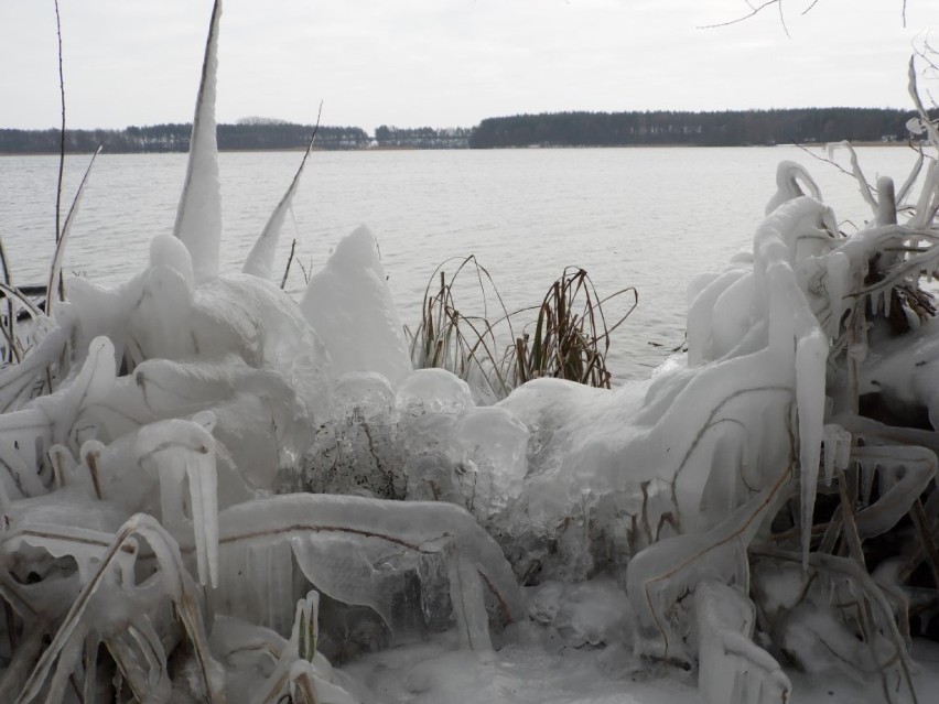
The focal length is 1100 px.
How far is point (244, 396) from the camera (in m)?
2.13
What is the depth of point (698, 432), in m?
1.89
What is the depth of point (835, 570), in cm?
185.6
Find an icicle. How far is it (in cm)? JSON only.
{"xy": [809, 423], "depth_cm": 172.4}
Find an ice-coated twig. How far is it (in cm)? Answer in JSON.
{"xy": [379, 527], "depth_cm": 191.5}
